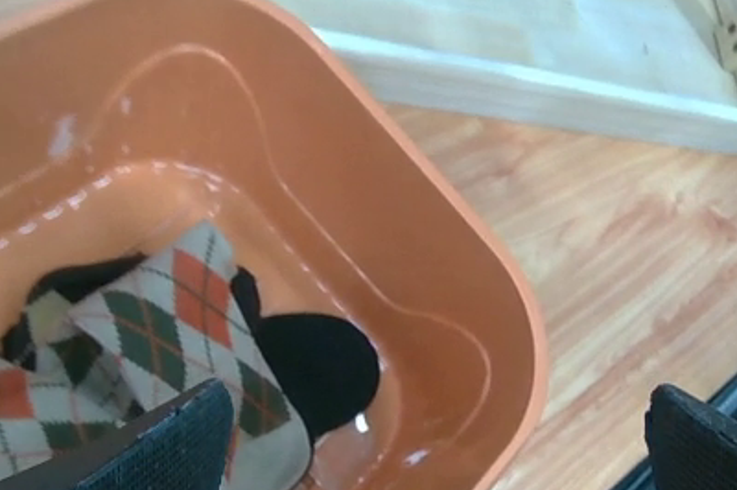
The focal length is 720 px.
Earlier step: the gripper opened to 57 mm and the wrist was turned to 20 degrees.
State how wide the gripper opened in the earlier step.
The gripper opened to 57 mm.
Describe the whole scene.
A glossy orange-brown plastic basin holds patterned fabric that looks like argyle socks with black parts. It sits on a wood-grain surface, with a pale object along the top right. Dark gripper fingers show at the bottom of the view.
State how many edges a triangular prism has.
A triangular prism has nine edges.
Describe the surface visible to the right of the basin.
It is a light brown surface with a wood-grain look.
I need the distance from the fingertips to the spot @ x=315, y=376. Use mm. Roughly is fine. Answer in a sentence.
The gap between the jaw tips and the spot @ x=315, y=376 is about 291 millimeters.
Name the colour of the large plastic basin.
Orange-brown
